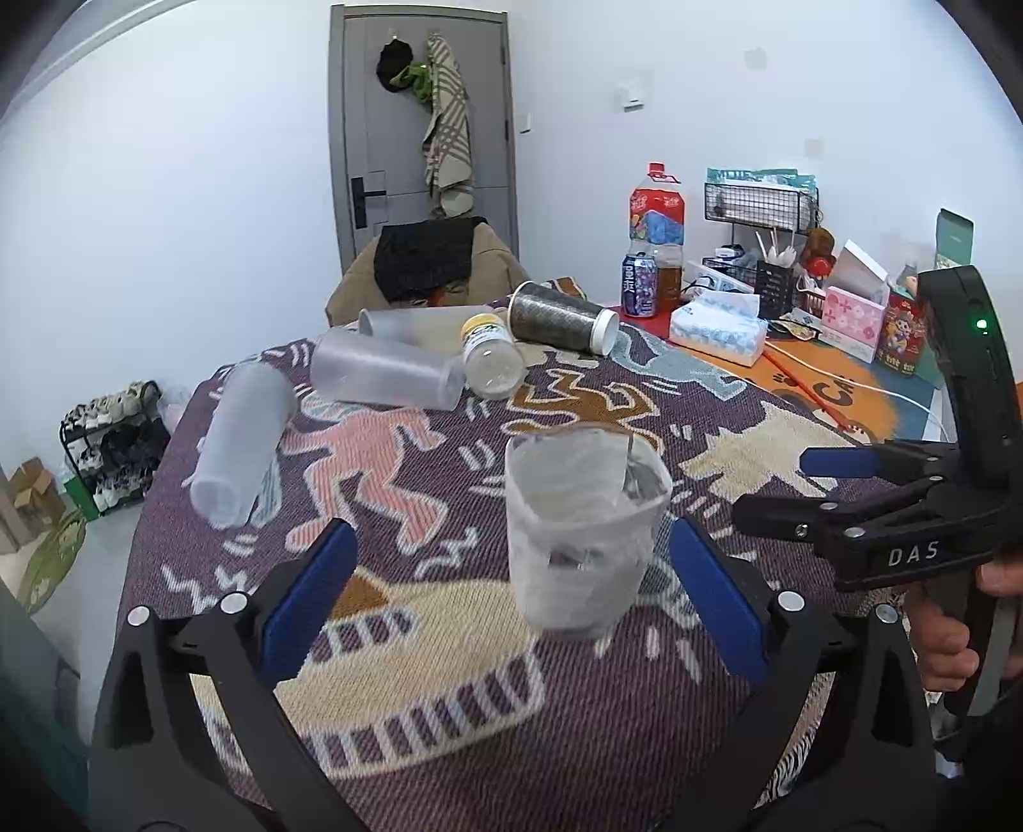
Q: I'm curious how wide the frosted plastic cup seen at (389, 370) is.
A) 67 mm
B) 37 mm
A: A) 67 mm
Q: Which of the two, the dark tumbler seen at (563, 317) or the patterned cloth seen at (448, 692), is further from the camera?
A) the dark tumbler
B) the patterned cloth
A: A) the dark tumbler
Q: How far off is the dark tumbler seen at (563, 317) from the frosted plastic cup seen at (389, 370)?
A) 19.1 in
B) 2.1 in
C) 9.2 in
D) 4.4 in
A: C) 9.2 in
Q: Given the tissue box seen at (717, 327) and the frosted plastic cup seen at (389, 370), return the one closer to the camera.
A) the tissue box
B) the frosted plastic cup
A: B) the frosted plastic cup
